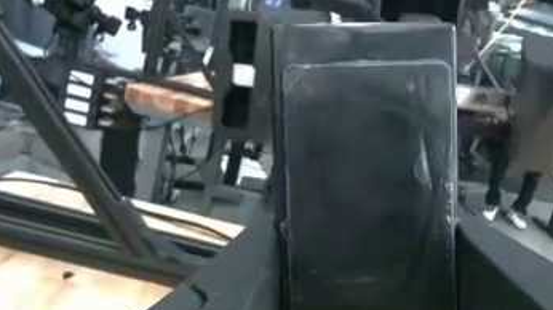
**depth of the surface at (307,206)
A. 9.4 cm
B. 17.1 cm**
A

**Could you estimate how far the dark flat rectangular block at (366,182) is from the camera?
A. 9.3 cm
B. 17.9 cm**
A

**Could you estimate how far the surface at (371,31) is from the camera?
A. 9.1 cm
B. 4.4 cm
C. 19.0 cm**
A

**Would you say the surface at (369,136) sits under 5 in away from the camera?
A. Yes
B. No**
A

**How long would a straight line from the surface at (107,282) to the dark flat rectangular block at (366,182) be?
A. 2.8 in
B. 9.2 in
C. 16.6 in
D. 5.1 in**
C

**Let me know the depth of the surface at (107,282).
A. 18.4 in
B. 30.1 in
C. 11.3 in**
A

